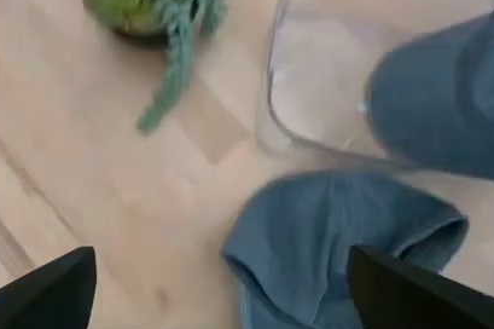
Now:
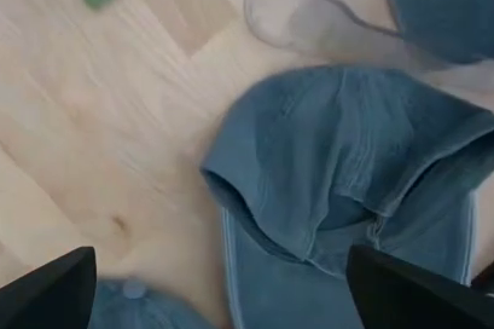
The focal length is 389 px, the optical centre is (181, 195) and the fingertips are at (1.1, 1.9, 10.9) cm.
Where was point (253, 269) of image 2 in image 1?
out of view
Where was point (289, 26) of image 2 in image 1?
[290, 143]
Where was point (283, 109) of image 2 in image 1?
[286, 205]
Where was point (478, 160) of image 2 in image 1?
[445, 244]
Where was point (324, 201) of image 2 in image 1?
[323, 278]
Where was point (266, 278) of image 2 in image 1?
out of view
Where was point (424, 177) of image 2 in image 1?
[405, 257]
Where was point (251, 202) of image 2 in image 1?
[262, 279]
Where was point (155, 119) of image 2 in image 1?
[188, 211]
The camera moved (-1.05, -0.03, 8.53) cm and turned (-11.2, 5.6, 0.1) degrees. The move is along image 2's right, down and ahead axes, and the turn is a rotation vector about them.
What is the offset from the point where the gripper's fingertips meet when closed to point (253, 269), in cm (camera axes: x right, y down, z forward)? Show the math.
Same point in image 1: out of view, so can't triangulate
Depth ≈ 28.2 cm
Right of the camera = (x - centre x) * depth / focal length = (253 - 181) * 28.2 / 389 = 5.2 cm
Down from the camera = (y - centre y) * depth / focal length = (269 - 195) * 28.2 / 389 = 5.4 cm
Offset = (right, down, depth) - fingertips = (5.2, 5.4, 28.2) - (1.1, 1.9, 10.9) = (4.1, 3.5, 17.3) cm
Would the fingertips close on that exact spot? no
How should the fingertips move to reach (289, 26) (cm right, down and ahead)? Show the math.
Same point in image 1: (290, 143)
Lens distortion: small
With the camera's turn undone = (290, 143) rotated by (11.2, -5.6, -0.1) degrees = (254, 64)
Disparity in y = 64 - 26 = 38 px
Pixels from centre = 64 - 195 = -131 px
Depth = (focal length * move down - pixels from centre * move ahead) / disparity = (389 * (-0.03) - (-131) * 8.53) / 38 = (-11.67 - (-1117.43)) / 38 = 1105.76 / 38 = 29.1 cm
Right of the camera = (x - centre x) * depth / focal length = (289 - 181) * 29.1 / 389 = 8.1 cm
Down from the camera = (y - centre y) * depth / focal length = (26 - 195) * 29.1 / 389 = -12.6 cm
Offset = (right, down, depth) - fingertips = (8.1, -12.6, 29.1) - (1.1, 1.9, 10.9) = (7.0, -14.5, 18.2) cm
Would the fingertips close on that exact spot? no
